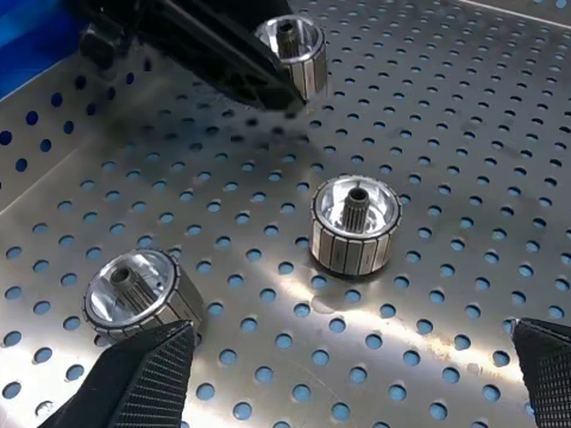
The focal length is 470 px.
the metal roller located at (356, 209) est. width = 0.037 meters
the metal roller located at (356, 209) depth value = 0.200 meters
